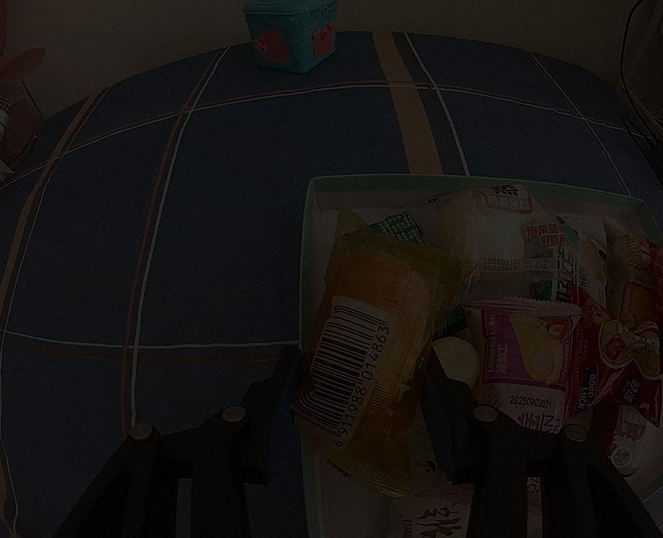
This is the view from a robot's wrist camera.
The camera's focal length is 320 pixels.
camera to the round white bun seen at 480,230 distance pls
About 0.141 metres.

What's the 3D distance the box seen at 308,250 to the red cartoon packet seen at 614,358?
Around 0.169 metres, point to point.

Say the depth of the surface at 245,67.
The depth is 0.303 metres.

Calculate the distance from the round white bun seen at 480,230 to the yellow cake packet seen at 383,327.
Roughly 0.080 metres in a straight line.

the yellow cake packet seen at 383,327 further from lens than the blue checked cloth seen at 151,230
no

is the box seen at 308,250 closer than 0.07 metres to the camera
no

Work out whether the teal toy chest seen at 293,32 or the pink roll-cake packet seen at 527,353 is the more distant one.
It would be the teal toy chest.

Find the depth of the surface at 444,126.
The camera is 0.237 metres from the surface at 444,126.

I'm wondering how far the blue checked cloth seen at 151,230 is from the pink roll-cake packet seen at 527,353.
I get 0.248 metres.

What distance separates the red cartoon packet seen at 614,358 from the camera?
I'd say 0.100 metres.

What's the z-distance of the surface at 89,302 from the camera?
0.190 metres, roughly.

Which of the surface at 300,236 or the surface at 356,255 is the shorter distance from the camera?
The surface at 356,255 is the nearer one.

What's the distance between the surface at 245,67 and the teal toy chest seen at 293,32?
Around 0.088 metres.

